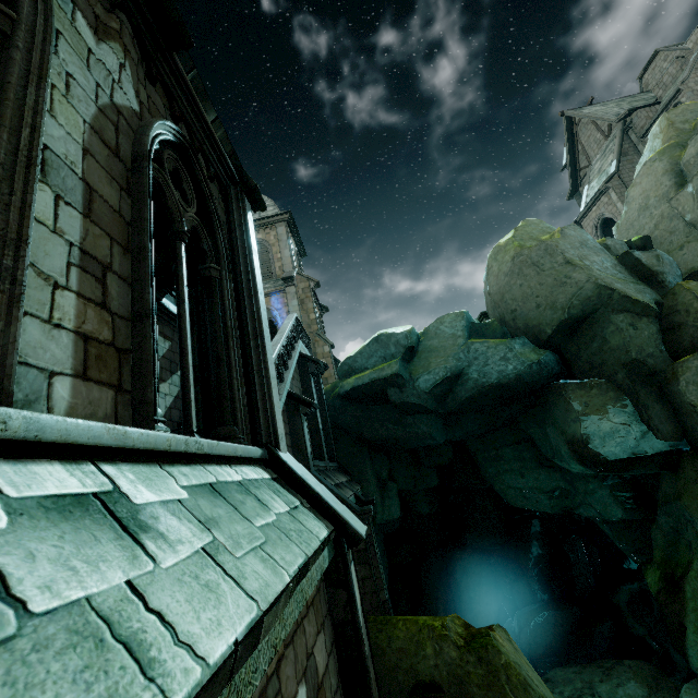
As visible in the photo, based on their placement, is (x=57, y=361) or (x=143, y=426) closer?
(x=57, y=361)

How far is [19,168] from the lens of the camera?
2.08 m

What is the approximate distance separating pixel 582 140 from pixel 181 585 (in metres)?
41.4

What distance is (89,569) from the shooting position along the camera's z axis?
1369 mm

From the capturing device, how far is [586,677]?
13.5 meters

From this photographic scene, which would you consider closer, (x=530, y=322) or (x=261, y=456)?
(x=261, y=456)

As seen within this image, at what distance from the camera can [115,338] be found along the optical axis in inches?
107

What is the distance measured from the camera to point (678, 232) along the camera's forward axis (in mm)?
14414

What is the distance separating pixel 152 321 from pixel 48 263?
37.3 inches

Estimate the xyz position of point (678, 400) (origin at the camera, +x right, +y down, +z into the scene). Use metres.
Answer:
(9.78, 1.54, 10.34)

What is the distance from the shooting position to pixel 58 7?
300cm

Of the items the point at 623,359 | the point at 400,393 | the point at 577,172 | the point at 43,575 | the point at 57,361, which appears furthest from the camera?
the point at 577,172

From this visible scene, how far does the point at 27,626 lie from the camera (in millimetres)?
1052

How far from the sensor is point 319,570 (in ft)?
11.7

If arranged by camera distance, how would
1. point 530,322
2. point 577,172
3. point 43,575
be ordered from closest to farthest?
point 43,575 → point 530,322 → point 577,172

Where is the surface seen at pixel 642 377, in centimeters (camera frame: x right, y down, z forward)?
(926, 91, 1100)

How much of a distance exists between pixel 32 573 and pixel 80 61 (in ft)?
13.4

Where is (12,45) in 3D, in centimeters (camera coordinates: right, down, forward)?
(-222, -200, 230)

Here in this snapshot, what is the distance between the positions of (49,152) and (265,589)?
3327 millimetres

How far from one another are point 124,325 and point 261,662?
2.54 m

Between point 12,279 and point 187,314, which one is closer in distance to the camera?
point 12,279

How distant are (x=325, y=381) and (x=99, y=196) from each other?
19411 mm

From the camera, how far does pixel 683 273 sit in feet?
46.2
